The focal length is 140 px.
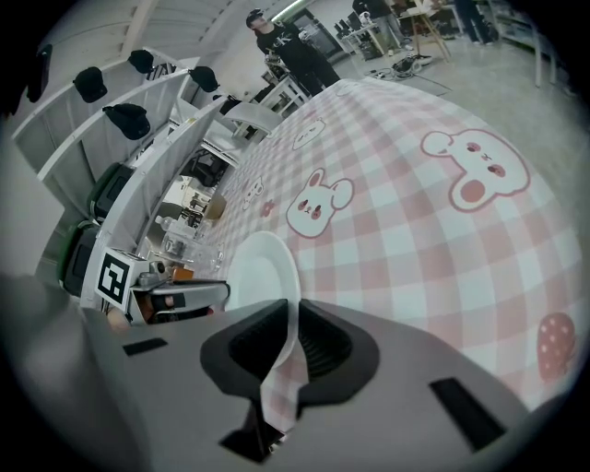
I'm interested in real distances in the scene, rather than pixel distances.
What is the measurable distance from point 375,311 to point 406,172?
0.353 feet

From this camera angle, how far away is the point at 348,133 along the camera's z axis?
0.158m

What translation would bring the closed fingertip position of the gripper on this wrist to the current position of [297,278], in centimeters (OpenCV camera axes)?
(0.8, -1.0, 1.8)

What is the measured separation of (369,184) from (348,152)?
2.40 inches

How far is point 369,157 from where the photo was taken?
4.79 inches

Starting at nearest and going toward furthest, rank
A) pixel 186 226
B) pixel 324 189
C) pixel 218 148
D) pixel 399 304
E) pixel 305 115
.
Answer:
pixel 399 304 < pixel 324 189 < pixel 305 115 < pixel 186 226 < pixel 218 148

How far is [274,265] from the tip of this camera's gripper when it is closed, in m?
0.043

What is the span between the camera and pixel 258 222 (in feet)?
0.762

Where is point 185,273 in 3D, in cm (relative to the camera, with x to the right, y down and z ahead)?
(-43.5, 16.2, 45.3)

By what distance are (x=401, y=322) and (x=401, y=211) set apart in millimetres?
74

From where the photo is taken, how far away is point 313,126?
23.7 cm

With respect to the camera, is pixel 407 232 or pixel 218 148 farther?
pixel 218 148

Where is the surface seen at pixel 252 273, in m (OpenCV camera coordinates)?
(-0.052, 0.049, 0.157)

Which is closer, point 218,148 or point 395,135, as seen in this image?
point 395,135

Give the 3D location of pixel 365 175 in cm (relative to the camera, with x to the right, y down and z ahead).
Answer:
(6.6, -5.4, 11.8)

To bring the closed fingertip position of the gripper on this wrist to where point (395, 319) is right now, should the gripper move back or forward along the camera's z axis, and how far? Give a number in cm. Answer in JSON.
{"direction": "back", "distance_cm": 4.1}

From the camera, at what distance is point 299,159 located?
0.220m

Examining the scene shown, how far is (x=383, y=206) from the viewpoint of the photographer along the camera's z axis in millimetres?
98

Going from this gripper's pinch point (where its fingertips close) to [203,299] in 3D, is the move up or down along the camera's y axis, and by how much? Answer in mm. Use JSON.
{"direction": "down", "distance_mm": 33}

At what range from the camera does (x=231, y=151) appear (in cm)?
133.8

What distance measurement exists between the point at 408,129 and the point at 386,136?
0.081 feet

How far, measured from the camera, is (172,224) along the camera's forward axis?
1.536 feet

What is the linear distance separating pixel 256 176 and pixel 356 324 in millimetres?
367

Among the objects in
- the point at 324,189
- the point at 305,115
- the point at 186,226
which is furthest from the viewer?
the point at 186,226

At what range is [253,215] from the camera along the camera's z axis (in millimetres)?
260

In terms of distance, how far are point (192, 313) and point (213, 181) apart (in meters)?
2.062

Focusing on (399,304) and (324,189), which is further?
(324,189)
